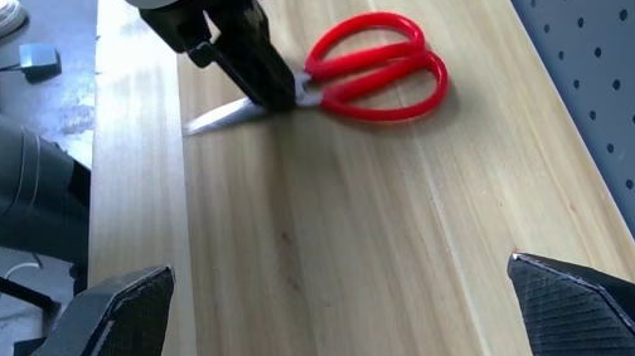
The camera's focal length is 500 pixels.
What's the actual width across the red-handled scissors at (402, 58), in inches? 3.5 inches
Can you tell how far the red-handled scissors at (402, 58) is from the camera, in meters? 0.321 meters
